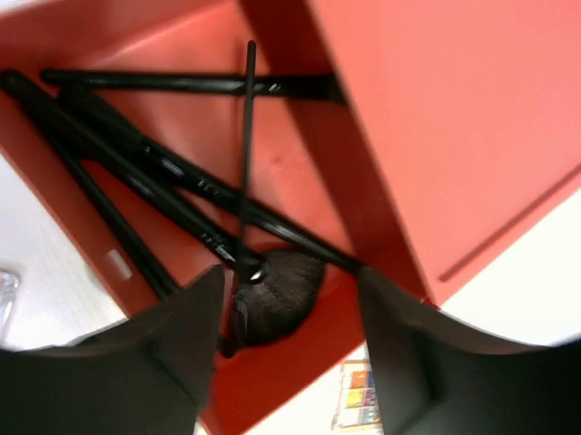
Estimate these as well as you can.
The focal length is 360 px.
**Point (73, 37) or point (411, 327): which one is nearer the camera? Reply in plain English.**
Looking at point (73, 37) and point (411, 327), what sits nearer the lens is point (411, 327).

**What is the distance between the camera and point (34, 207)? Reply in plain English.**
Relative to the camera, point (34, 207) sits at a depth of 8.9 inches.

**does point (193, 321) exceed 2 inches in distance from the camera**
yes

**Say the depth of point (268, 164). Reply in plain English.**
The scene depth at point (268, 164) is 8.0 inches.

